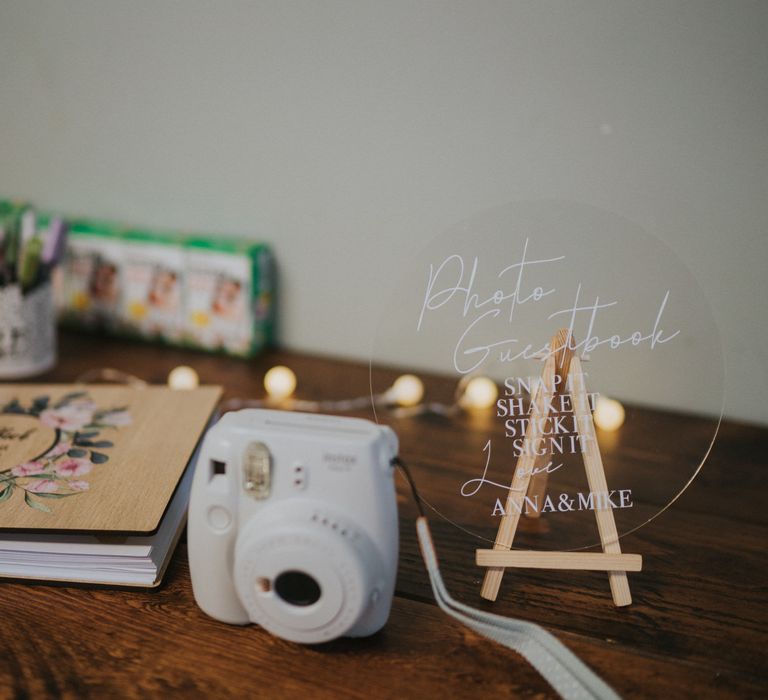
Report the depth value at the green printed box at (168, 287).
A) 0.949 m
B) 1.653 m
A

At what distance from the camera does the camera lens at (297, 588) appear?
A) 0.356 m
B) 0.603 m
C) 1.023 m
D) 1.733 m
B

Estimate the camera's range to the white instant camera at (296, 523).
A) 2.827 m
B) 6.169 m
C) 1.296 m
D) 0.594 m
D

